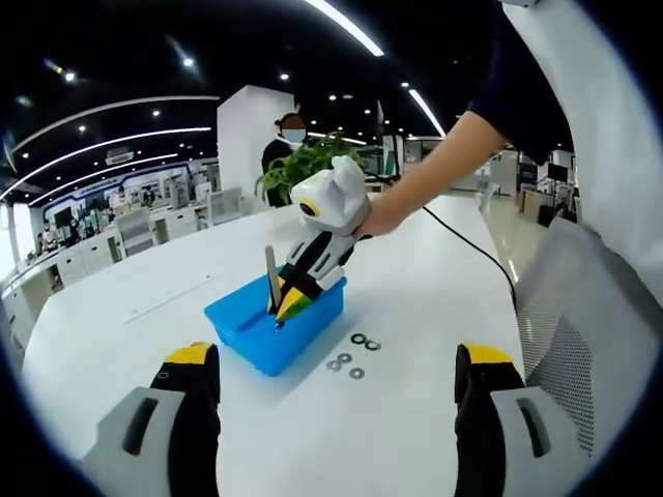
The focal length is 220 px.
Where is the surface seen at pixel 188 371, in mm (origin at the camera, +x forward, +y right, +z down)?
(61, -58, 48)

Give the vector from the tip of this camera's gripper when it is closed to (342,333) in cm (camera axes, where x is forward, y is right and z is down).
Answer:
(15.2, 0.4, 5.0)

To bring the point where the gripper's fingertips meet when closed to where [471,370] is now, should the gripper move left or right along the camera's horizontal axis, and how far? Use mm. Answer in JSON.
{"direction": "right", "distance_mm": 56}

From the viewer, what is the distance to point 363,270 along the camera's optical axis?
43.8cm

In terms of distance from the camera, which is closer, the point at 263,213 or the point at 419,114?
the point at 263,213

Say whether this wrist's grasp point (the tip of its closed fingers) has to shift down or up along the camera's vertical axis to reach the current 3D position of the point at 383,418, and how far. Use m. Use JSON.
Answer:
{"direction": "down", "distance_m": 0.091}

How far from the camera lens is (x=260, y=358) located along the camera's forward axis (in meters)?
0.18

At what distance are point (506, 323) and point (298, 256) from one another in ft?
1.02

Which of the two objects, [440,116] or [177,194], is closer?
[177,194]

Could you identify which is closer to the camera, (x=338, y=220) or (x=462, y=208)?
(x=338, y=220)

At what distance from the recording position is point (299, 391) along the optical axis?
0.599 feet

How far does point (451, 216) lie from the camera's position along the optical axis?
87.1cm

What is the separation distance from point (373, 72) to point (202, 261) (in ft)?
13.12

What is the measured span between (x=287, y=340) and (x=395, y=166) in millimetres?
2061

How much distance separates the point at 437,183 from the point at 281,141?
1575 mm

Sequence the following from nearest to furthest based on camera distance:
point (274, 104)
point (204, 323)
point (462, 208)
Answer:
1. point (204, 323)
2. point (462, 208)
3. point (274, 104)

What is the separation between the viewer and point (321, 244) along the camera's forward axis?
285 millimetres

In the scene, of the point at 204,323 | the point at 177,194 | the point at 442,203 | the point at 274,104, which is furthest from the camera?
the point at 274,104

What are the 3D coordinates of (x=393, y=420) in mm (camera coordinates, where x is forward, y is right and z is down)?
(143, 50, 150)

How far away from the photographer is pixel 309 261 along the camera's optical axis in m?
0.28

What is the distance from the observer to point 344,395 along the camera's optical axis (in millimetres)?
177

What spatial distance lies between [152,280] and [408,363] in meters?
0.60

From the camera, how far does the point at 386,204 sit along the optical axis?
0.882 ft

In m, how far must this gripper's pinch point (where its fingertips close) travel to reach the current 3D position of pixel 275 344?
0.10

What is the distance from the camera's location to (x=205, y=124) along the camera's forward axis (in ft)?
12.37

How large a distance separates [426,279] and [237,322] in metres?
0.33

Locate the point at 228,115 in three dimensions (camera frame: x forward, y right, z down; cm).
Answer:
(289.4, -184.2, -229.0)
